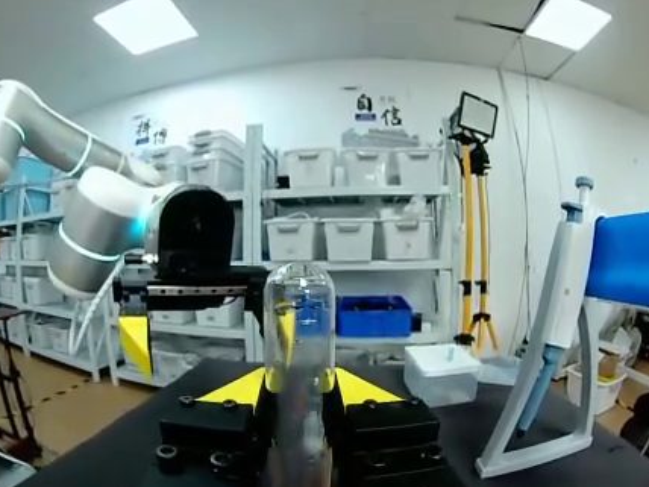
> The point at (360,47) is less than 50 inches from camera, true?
no
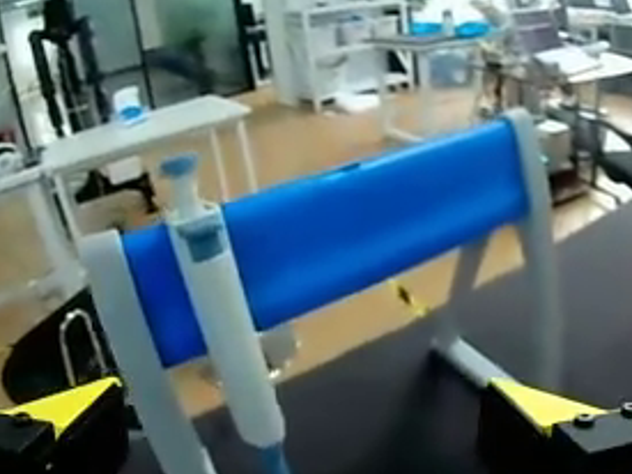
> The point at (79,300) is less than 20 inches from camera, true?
no
